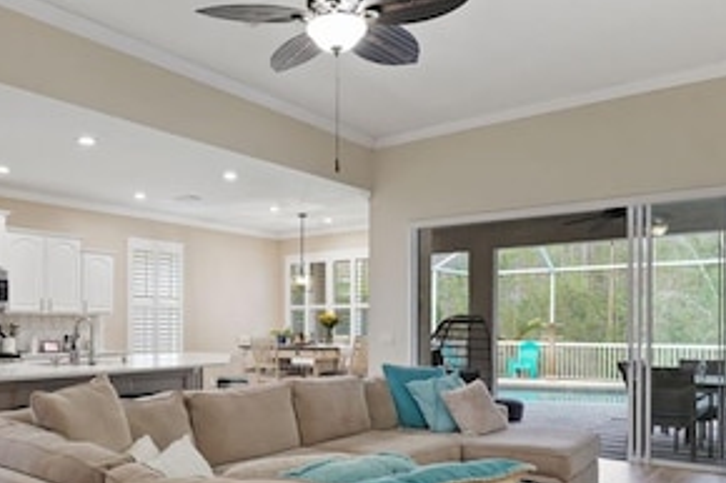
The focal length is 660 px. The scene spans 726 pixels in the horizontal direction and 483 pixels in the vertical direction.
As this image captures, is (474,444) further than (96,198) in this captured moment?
No

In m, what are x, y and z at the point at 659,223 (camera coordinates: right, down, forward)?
(2.43, -0.09, 5.86)

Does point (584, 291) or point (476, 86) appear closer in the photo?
point (476, 86)

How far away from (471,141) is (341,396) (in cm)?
327

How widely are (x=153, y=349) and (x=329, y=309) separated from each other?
288 cm

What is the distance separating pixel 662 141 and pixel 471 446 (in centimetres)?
316

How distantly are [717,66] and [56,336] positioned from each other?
286 inches

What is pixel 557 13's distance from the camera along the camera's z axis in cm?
459

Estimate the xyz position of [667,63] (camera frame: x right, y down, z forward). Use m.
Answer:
(2.27, -1.30, 5.54)

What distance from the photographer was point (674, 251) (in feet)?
19.0

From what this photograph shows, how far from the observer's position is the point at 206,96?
5.28m

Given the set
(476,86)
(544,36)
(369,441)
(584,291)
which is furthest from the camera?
(584,291)

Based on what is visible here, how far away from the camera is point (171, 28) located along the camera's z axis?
451 cm

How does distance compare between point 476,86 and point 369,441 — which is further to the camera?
point 476,86

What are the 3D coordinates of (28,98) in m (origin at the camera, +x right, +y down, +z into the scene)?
(-2.16, -0.90, 4.15)

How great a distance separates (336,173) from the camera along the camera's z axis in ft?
21.7

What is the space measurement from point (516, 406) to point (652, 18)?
304cm

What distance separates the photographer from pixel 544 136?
6311 millimetres

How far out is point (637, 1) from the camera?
4.50 m

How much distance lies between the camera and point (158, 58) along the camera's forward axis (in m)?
4.86

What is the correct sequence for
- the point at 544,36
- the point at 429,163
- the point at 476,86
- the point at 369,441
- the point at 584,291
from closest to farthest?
the point at 369,441 < the point at 544,36 < the point at 476,86 < the point at 429,163 < the point at 584,291

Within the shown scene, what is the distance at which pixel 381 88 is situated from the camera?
5755 mm

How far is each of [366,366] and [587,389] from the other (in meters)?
4.79
